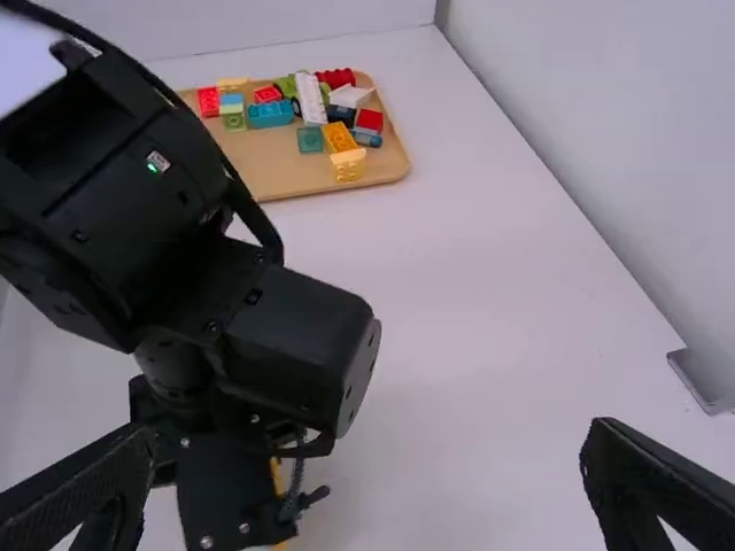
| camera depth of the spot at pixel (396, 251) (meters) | 0.52 |
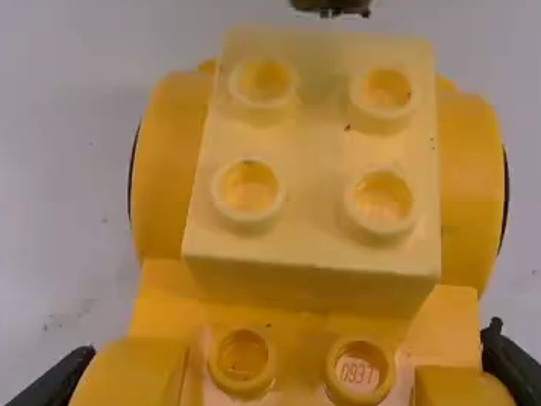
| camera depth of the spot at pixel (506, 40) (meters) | 0.14 |
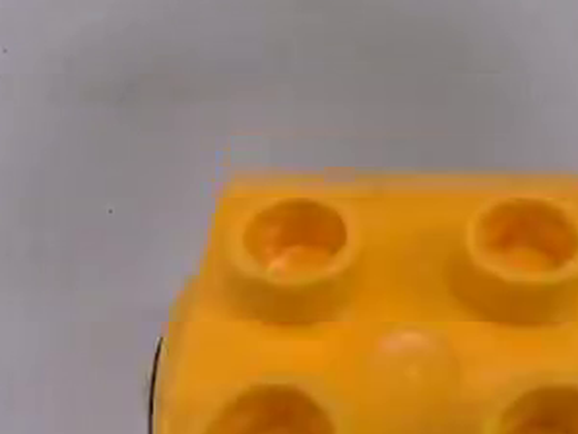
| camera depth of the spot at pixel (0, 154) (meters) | 0.17 |
